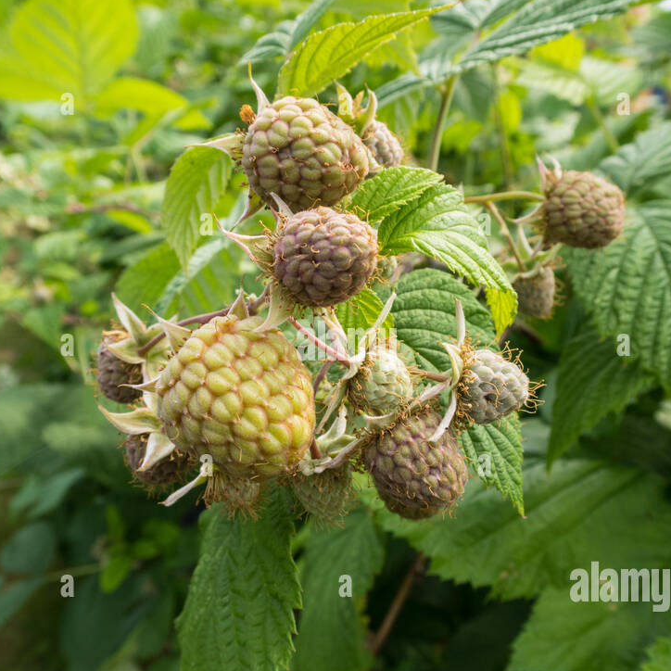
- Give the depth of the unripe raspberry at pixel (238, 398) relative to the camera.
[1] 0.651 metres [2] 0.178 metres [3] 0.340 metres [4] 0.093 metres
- 4
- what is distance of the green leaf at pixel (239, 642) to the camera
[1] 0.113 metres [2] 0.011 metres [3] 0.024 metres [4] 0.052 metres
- 1
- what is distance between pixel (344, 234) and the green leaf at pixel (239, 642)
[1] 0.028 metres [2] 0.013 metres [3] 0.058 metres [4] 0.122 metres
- 3
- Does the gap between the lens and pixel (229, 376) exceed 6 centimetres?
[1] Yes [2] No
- 1
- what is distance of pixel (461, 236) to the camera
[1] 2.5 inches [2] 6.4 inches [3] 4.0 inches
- 3
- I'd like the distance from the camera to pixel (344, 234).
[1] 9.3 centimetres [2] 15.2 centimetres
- 1
